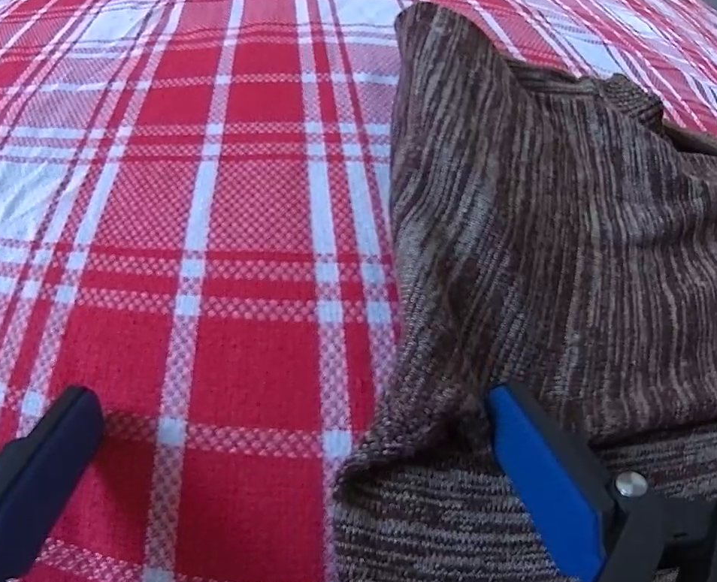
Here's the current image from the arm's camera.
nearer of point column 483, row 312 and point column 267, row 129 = point column 483, row 312
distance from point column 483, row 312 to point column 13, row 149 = 7.3 in
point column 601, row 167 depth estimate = 6.3 in
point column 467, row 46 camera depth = 7.1 in
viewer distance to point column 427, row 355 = 4.2 in
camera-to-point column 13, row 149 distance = 5.6 in
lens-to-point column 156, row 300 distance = 4.5 in
